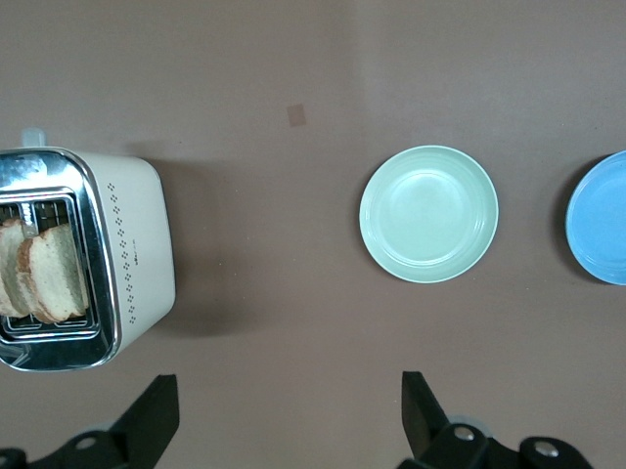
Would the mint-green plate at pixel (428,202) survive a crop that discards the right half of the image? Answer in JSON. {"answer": "no"}
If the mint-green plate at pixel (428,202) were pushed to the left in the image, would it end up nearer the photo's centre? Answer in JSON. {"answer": "yes"}
